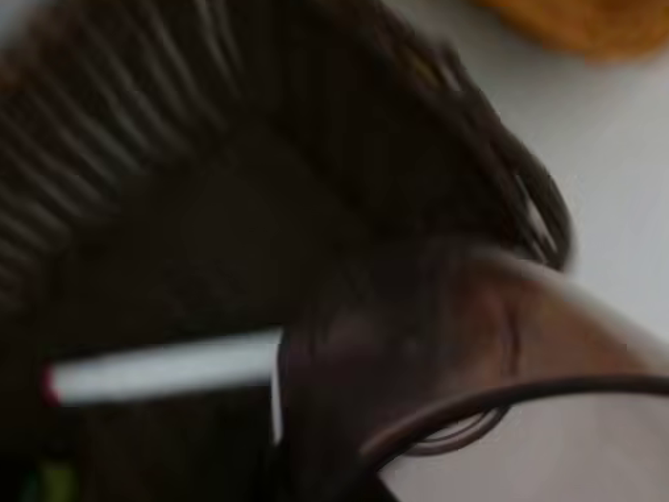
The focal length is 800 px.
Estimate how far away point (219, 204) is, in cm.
35.7
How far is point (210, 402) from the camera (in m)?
0.34
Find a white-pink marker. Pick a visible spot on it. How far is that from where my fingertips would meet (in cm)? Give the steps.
Where the fingertips would meet: at (275, 437), depth ≈ 12.4 cm
White-pink marker: at (163, 366), depth ≈ 34.8 cm
Forward = object depth - fingertip depth = 34.8 - 12.4 = 22.4 cm
Right of the fingertips ≈ -4.2 cm
Down from the fingertips ≈ 2.4 cm
Straight-line distance = √(forward² + right² + down²) = √(22.4² + (-4.2)² + 2.4²) = 22.9 cm
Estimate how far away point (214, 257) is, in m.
0.35
